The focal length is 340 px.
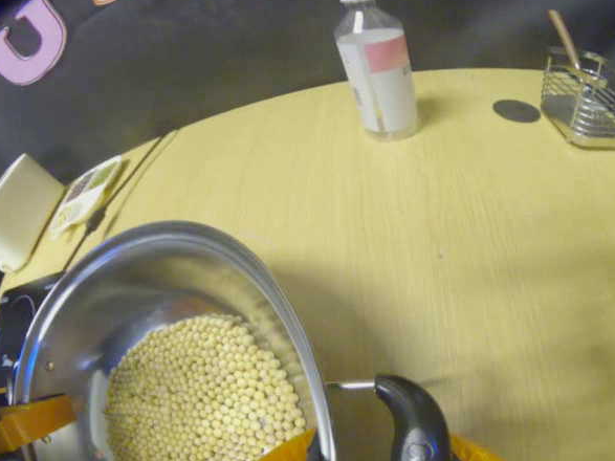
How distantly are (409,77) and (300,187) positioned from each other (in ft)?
0.54

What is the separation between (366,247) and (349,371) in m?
0.11

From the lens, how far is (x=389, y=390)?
0.11 meters

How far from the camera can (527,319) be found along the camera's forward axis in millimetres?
177

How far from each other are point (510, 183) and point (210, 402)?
311mm

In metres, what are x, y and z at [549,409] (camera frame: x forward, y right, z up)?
(0.134, 0.142, -0.116)

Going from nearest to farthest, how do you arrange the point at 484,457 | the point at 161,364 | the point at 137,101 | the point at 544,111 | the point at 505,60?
the point at 484,457
the point at 161,364
the point at 544,111
the point at 505,60
the point at 137,101

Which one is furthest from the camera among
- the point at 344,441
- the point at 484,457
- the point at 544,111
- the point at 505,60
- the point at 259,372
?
the point at 505,60

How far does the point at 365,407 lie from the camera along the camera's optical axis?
6.92 inches

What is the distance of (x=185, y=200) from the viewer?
396 mm

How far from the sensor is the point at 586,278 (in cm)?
17.7

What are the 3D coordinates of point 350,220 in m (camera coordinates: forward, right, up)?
(0.285, 0.036, 0.010)

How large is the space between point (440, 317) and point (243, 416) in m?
0.15

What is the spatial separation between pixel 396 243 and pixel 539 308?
0.12 metres

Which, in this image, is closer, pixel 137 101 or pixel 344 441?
pixel 344 441

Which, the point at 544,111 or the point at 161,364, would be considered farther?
the point at 544,111

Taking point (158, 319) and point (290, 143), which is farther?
point (290, 143)

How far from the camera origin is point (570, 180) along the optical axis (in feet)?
0.77

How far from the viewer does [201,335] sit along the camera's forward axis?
23.0cm

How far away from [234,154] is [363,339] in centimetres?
31.9

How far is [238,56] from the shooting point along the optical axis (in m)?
0.43

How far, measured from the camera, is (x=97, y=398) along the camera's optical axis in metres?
0.21

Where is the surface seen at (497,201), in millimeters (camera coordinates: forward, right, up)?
(247, 153, 33)
